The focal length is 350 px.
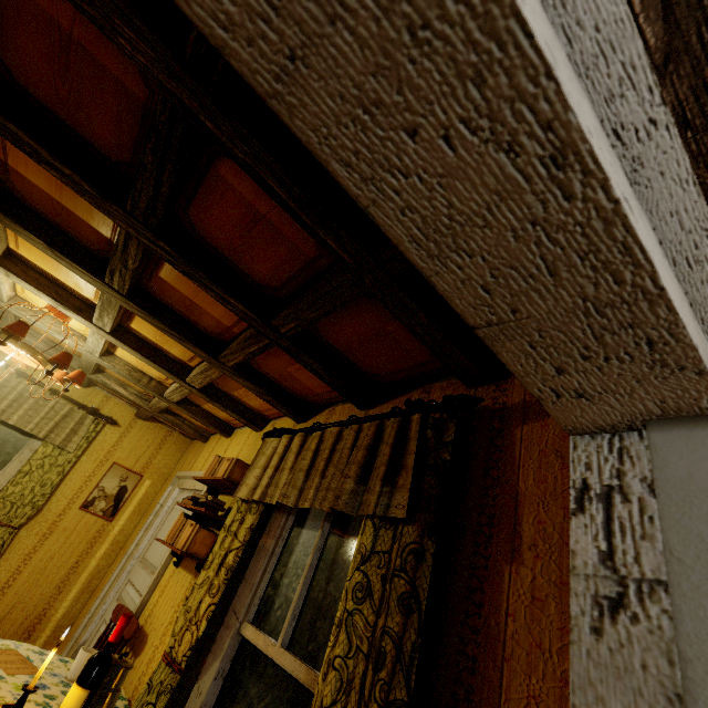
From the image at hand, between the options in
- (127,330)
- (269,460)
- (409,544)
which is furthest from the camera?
(127,330)

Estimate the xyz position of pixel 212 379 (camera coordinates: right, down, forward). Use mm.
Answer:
(-1191, 219, 2988)

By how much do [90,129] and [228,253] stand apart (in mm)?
726

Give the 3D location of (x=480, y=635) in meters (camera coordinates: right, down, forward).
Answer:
(0.40, 0.89, 1.12)

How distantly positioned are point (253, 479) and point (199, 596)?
2.43 feet

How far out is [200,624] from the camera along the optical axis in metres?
2.01

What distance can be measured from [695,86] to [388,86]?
2.78 feet

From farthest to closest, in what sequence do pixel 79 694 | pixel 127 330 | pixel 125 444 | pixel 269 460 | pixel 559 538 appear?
pixel 125 444 > pixel 127 330 > pixel 269 460 > pixel 79 694 > pixel 559 538

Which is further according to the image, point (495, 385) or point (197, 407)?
point (197, 407)

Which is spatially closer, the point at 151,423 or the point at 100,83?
the point at 100,83

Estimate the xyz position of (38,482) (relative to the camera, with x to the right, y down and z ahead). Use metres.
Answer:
(-3.78, 1.54, 4.23)

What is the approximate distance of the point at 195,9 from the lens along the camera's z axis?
340mm

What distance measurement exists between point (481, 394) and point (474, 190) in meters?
1.49

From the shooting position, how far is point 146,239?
177 cm

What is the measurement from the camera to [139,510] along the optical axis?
4.88 metres

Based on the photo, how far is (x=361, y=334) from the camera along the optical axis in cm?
199

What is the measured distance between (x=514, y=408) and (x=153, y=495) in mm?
5273

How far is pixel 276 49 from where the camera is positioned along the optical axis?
343 mm

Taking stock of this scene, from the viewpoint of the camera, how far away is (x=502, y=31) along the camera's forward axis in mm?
281

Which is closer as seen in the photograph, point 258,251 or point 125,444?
point 258,251

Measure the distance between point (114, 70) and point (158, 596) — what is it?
358 centimetres

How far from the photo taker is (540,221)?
1.26ft

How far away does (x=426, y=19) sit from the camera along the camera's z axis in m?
0.29
